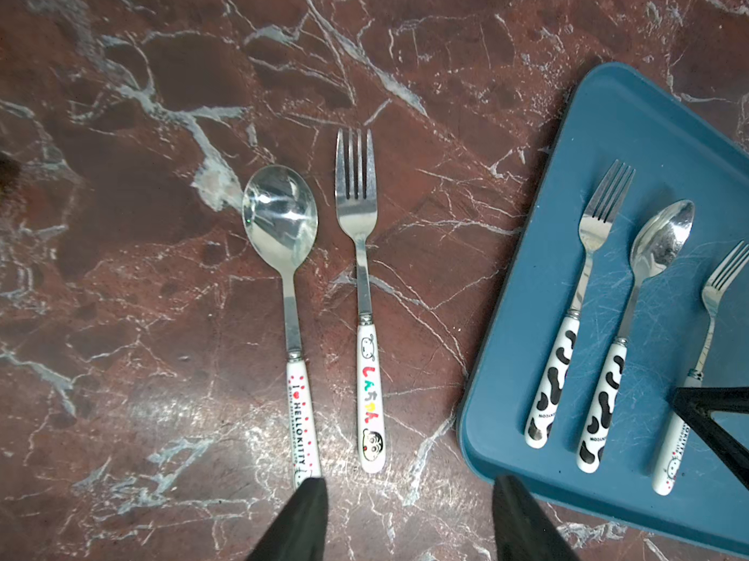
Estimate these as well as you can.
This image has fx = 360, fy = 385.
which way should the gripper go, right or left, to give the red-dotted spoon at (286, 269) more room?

Right.

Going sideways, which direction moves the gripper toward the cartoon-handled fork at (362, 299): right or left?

Left.

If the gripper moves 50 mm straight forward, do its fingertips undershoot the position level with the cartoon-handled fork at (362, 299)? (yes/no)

Yes.

